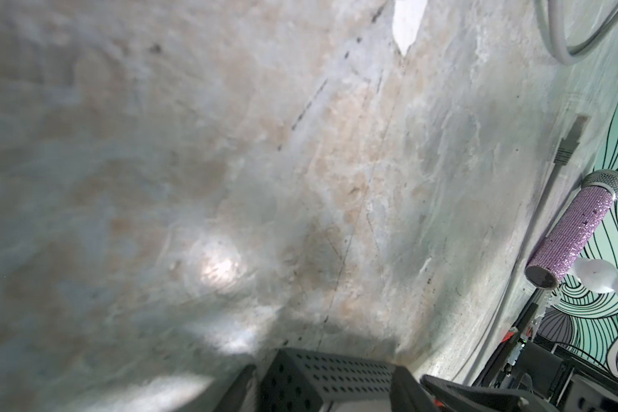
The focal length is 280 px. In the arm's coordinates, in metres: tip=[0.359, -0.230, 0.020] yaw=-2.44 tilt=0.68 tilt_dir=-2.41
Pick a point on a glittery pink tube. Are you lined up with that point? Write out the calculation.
Glittery pink tube: pixel (556, 254)
Spot straight below the gripper: (321, 380)
Gap right in the image ≈ 0.374 m
Gap up in the image ≈ -0.106 m, ignoring height (the point only appears above the landing spot because of the viewpoint)
Image right, in the arm's axes = (cos(yaw), sin(yaw)) = (cos(-2.44), sin(-2.44)) = (-0.764, -0.645)
Image up, in the arm's axes = (-sin(yaw), cos(yaw)) = (0.645, -0.764)
Move = gap right * image right + gap up * image up = 0.374 * (-0.764, -0.645) + (-0.106) * (0.645, -0.764) = (-0.354, -0.160) m
Goal = tip + move = (0.359, -0.230) + (-0.354, -0.160) = (0.005, -0.390) m
Length of the move = sqrt((-0.354)^2 + (-0.160)^2) = 0.388 m
Lined up (within 0.02 m)? 0.388 >= 0.02, so no
